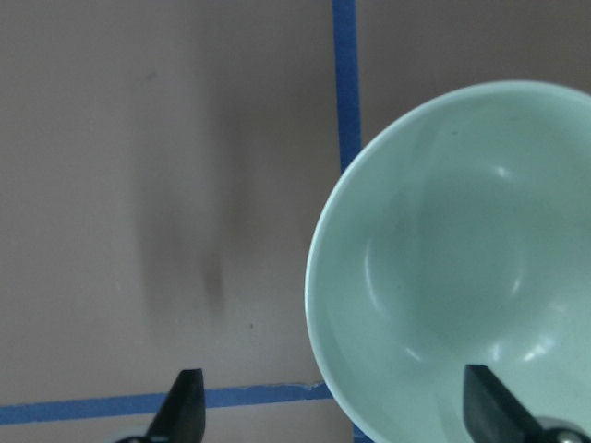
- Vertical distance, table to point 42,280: 0 mm
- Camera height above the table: 194 mm
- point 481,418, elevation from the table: 84 mm
